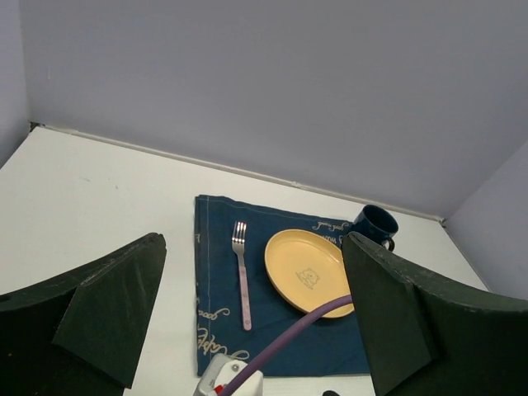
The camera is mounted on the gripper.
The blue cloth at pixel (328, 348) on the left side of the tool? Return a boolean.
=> false
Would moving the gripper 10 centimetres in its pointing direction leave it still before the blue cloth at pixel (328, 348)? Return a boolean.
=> false
